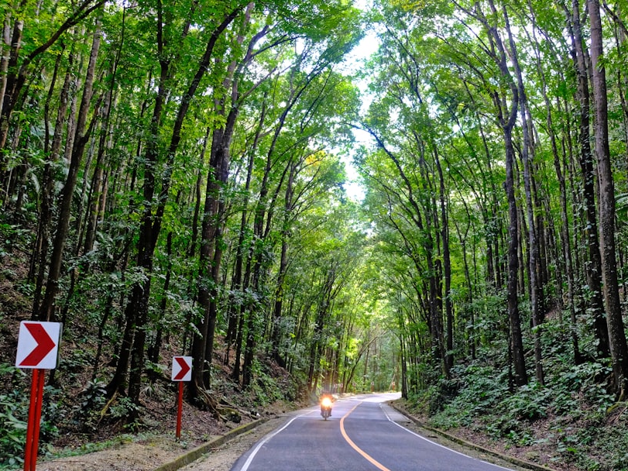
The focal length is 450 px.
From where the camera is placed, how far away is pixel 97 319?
13333 mm

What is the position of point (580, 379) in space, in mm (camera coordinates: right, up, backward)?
(6965, -3773, -11652)

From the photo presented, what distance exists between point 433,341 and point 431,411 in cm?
410

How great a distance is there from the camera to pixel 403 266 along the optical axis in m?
28.4

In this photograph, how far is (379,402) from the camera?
1969 inches

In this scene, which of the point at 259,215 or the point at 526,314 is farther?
the point at 526,314

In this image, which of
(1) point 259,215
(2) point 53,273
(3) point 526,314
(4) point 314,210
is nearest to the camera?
(2) point 53,273

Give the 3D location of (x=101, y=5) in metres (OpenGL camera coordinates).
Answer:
(-3.80, 4.11, -8.16)

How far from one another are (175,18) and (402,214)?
18.2m

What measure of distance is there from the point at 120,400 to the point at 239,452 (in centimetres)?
283

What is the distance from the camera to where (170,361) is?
57.6 feet

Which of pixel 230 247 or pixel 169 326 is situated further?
pixel 230 247

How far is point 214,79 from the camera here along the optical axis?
1046 centimetres

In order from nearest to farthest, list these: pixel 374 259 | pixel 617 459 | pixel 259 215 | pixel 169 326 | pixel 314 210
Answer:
pixel 617 459 → pixel 169 326 → pixel 259 215 → pixel 314 210 → pixel 374 259

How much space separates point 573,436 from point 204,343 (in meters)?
10.3

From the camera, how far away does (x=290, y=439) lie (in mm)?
12148

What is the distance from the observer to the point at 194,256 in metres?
12.8

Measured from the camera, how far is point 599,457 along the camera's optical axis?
814 centimetres

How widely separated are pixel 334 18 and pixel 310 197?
41.2 ft

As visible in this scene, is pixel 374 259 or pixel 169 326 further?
pixel 374 259

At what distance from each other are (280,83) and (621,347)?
14.8 m

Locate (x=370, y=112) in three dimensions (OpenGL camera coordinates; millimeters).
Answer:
(2592, 5615, -20576)

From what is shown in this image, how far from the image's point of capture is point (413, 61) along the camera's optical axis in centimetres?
1842
